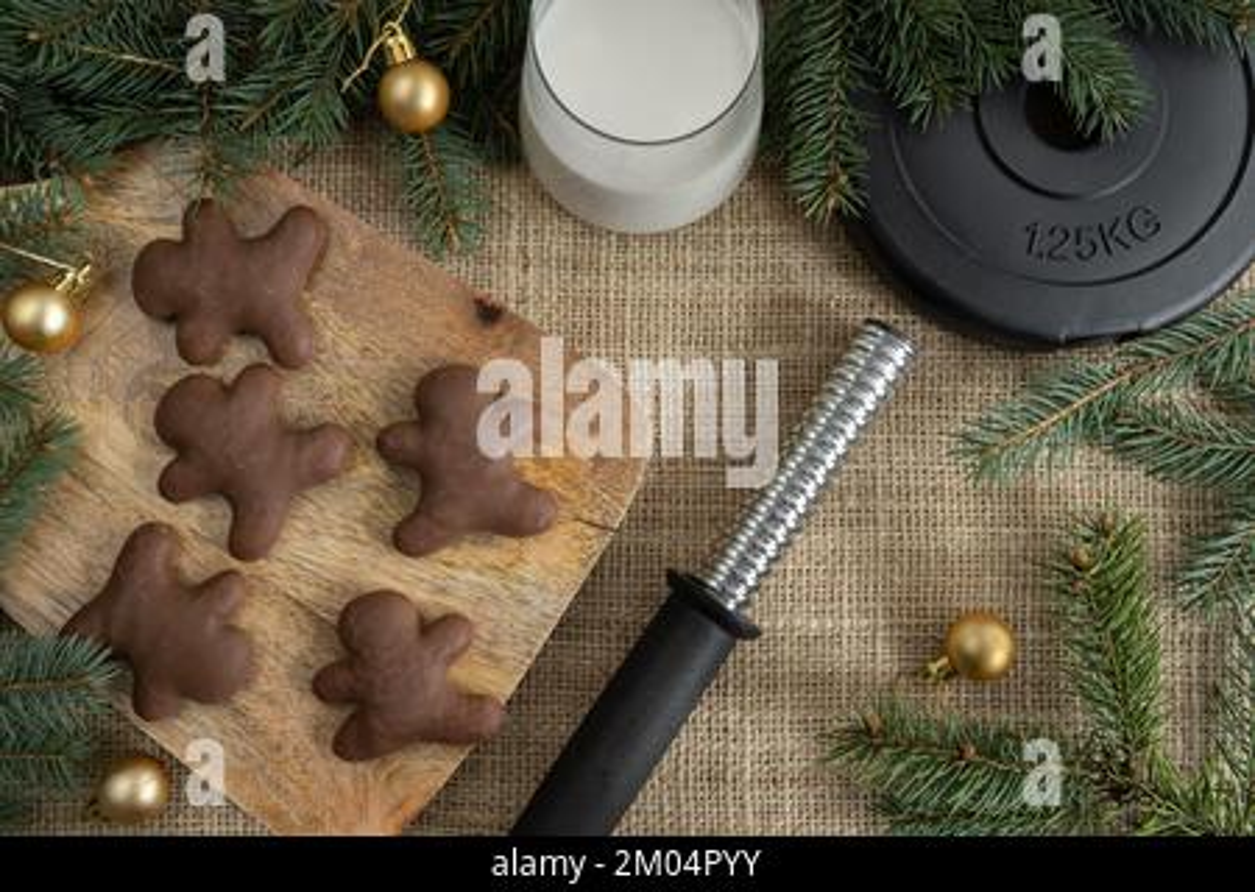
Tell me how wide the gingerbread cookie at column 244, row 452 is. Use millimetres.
around 62mm

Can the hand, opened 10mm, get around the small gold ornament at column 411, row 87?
no

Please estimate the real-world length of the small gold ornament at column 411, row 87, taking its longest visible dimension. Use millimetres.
around 42mm

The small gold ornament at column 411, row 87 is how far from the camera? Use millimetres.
around 907mm

